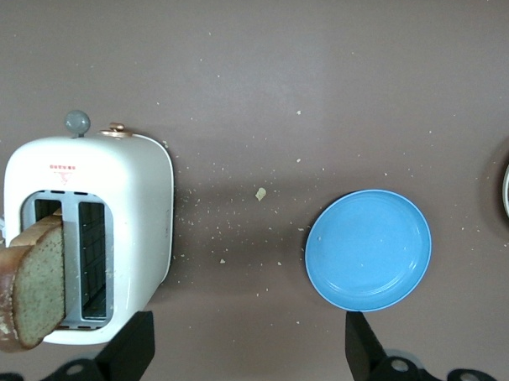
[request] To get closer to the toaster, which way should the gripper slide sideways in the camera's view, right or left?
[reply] left
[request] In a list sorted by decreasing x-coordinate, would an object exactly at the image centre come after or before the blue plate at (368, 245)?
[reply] after
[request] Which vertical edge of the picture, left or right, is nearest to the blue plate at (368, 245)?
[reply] right
